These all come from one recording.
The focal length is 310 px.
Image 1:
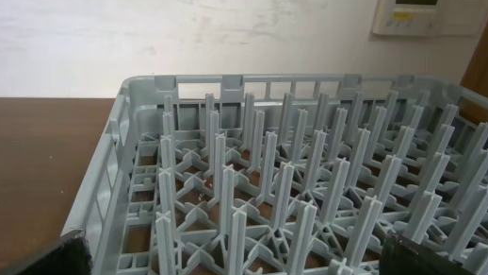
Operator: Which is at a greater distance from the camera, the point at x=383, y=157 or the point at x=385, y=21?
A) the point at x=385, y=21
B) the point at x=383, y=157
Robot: A
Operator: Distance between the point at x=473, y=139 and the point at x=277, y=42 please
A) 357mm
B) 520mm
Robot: A
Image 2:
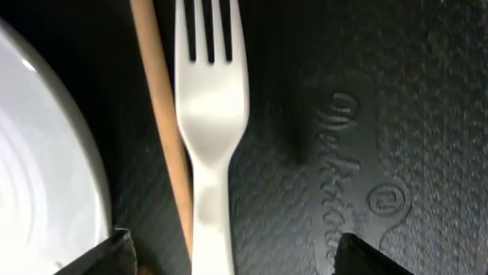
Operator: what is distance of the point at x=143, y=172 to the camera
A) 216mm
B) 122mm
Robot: B
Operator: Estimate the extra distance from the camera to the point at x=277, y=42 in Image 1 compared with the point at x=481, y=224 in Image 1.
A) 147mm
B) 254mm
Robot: B
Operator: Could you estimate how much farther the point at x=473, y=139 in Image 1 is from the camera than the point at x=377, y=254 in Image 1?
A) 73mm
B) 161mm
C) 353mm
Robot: A
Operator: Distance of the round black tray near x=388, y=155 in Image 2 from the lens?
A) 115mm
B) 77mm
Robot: A
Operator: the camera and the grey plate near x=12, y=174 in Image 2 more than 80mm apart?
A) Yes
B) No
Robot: A
